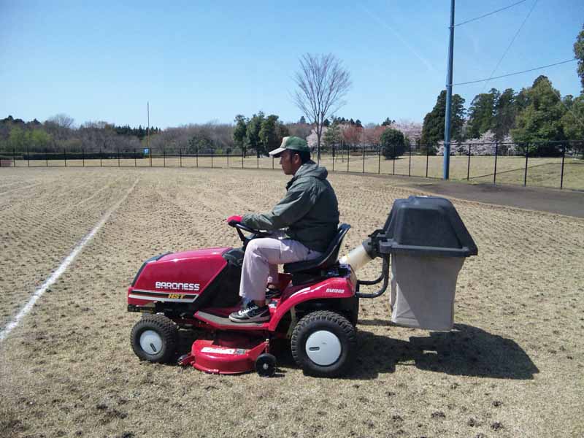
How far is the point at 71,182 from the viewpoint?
25.6m

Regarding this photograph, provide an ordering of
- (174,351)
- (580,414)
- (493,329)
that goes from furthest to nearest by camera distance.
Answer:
1. (493,329)
2. (174,351)
3. (580,414)

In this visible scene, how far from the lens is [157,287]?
14.2 feet

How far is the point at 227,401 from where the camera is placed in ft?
11.7

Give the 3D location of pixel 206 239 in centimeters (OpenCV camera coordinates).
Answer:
(-166, 41, 960)

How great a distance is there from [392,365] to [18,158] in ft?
217

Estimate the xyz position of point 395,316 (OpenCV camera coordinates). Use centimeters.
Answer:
(86, 81, 407)

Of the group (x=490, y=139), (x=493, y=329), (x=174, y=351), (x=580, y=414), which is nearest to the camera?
(x=580, y=414)

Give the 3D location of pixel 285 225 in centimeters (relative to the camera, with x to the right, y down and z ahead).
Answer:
(-5, 6, 409)

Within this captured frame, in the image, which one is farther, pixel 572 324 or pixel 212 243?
pixel 212 243

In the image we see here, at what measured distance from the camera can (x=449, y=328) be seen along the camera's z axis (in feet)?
13.2

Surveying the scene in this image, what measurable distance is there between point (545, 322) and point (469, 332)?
0.91m

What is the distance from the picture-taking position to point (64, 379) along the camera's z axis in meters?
3.92

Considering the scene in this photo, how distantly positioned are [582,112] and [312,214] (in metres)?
38.2

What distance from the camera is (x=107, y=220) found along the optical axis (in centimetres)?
1258

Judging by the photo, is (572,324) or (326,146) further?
(326,146)

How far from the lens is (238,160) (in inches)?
2322

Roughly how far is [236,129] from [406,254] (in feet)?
233

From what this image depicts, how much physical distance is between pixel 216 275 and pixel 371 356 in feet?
5.22

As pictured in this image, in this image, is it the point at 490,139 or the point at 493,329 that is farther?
the point at 490,139

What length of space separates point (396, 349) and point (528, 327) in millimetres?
1550

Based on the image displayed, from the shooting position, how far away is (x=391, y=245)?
12.9ft

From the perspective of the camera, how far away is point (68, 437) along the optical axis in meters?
3.10
